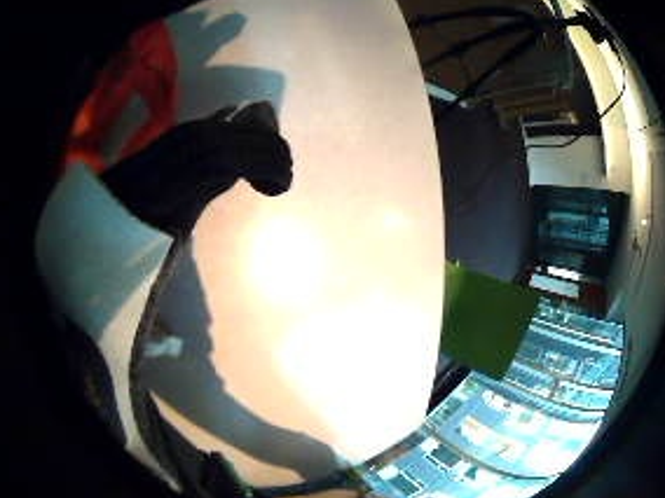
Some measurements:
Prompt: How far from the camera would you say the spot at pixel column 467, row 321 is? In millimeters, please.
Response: 579 mm

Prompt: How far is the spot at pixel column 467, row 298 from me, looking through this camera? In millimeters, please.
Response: 610 mm

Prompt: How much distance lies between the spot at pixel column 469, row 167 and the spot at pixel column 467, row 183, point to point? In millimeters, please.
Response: 196 mm

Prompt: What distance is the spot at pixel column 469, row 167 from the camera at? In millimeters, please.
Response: 1348 mm

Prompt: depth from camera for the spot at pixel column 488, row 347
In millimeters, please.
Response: 472 mm

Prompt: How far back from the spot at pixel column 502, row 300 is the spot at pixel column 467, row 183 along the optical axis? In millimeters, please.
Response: 870 mm

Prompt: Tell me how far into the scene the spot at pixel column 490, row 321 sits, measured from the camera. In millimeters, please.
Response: 502 mm

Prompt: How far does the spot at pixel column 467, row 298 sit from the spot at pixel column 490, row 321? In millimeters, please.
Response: 145 mm

